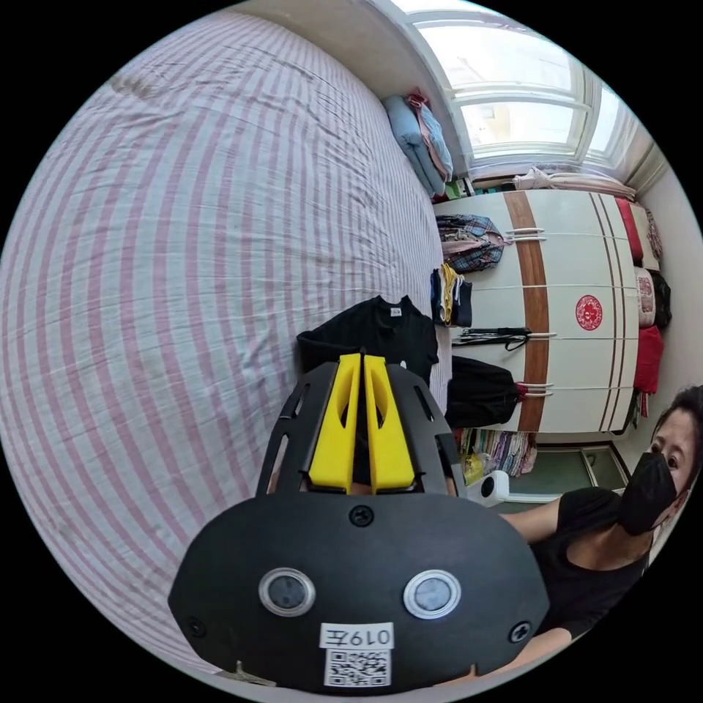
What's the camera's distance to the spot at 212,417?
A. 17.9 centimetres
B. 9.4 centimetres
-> A
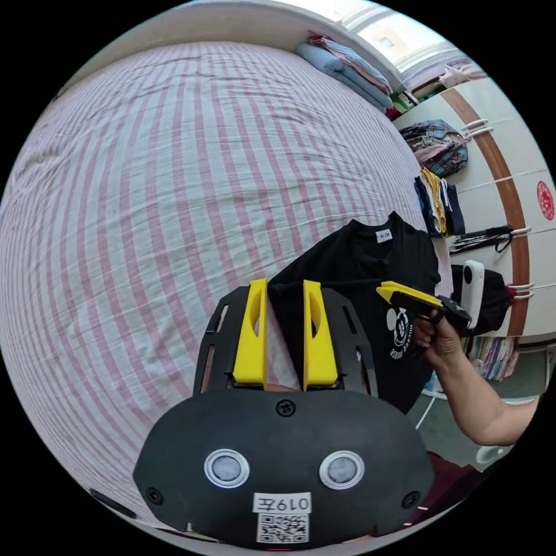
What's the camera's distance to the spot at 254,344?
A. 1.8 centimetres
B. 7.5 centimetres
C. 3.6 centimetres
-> B
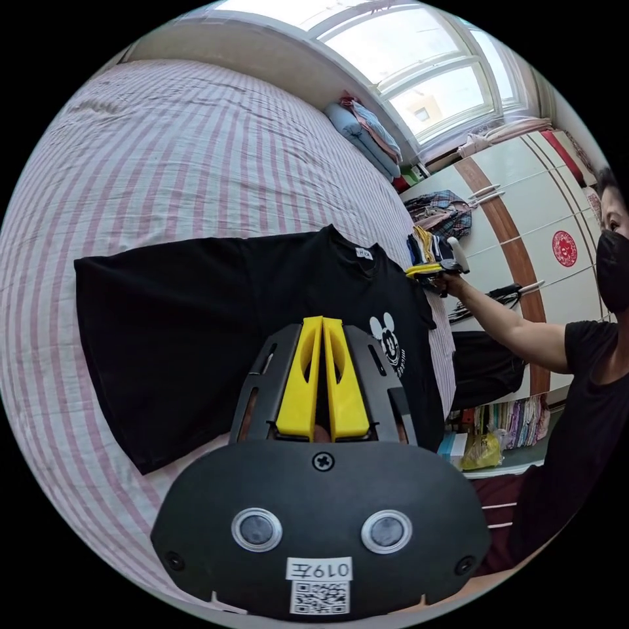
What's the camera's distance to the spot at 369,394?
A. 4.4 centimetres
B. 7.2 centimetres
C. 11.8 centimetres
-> B
